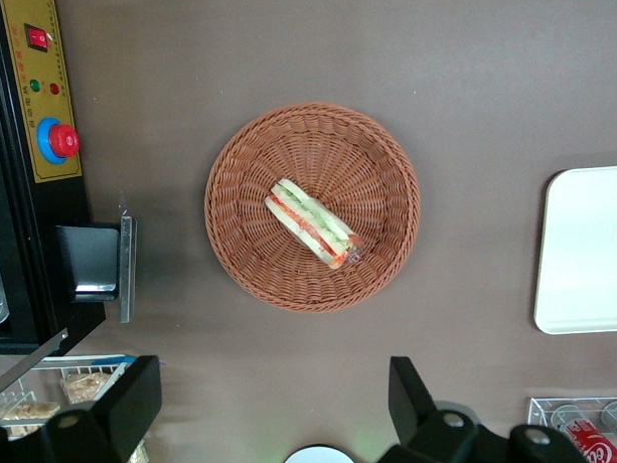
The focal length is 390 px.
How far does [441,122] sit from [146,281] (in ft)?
1.68

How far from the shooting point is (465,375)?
66.0 centimetres

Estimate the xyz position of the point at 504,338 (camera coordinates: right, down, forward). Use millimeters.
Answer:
(323, 177, 638)

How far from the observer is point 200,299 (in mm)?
633

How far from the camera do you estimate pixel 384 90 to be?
537 mm

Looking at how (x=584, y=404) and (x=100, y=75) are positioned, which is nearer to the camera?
(x=100, y=75)

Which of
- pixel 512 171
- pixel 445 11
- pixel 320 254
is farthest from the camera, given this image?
pixel 512 171

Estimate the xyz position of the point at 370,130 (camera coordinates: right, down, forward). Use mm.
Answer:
(79, -129, 499)

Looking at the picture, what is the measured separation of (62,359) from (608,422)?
936 mm

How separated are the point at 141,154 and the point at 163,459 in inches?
22.39

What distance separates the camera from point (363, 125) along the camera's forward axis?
49.7cm

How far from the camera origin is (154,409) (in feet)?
0.47

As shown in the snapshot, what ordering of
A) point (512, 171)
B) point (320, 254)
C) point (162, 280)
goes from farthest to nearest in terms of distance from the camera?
point (162, 280) → point (512, 171) → point (320, 254)

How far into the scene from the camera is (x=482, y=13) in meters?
0.51

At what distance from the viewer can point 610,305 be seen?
2.014 ft

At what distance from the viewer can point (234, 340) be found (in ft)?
2.14

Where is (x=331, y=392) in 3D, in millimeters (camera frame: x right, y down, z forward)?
(40, 280, 676)

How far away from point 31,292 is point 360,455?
1.978ft

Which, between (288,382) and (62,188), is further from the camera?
(288,382)

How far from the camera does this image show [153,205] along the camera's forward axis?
59.1 cm

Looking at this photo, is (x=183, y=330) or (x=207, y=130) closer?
(x=207, y=130)

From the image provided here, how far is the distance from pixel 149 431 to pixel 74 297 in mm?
329

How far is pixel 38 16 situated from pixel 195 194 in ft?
0.92
